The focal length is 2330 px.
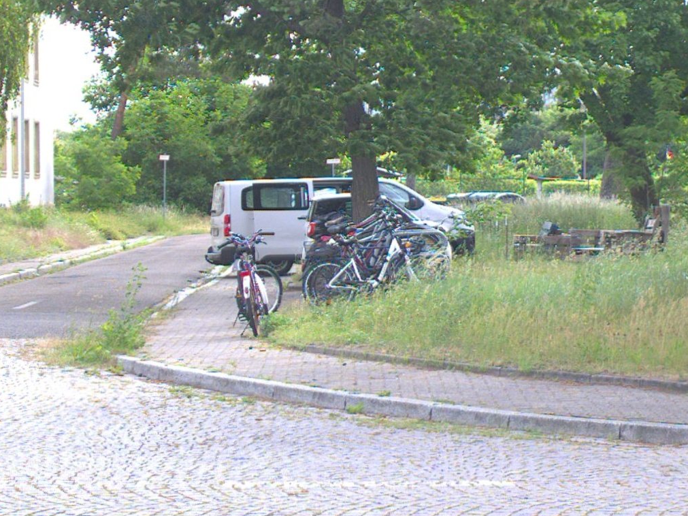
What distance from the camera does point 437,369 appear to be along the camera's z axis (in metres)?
19.2

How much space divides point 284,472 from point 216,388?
641 cm

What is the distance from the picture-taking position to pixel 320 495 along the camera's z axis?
458 inches

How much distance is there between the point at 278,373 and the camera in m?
19.2

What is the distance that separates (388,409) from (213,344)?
695 centimetres

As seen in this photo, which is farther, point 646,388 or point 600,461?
point 646,388

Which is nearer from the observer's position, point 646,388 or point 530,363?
point 646,388

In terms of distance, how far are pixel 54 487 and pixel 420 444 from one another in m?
3.23

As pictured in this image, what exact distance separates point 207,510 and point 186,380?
28.1 ft

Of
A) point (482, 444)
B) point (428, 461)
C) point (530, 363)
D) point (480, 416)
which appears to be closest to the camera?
point (428, 461)

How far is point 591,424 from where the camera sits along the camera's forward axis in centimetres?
1540

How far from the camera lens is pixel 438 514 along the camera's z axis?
1081 cm

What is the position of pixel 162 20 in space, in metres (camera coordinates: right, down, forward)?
(-2.67, -3.48, 34.35)

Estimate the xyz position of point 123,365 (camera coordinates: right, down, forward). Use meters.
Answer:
(-2.00, 0.97, 21.23)

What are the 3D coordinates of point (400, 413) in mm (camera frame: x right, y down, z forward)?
(407, 1114, 16796)

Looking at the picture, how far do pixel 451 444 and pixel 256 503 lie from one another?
11.1 ft

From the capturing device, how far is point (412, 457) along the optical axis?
13459 mm

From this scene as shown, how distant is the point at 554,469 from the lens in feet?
42.3

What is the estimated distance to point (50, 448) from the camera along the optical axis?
46.6ft

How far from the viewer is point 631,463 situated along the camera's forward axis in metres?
13.3

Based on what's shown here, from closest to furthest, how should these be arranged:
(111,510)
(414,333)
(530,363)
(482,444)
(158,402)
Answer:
(111,510)
(482,444)
(158,402)
(530,363)
(414,333)

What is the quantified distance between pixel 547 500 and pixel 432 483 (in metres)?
0.95

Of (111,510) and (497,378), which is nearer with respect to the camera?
(111,510)
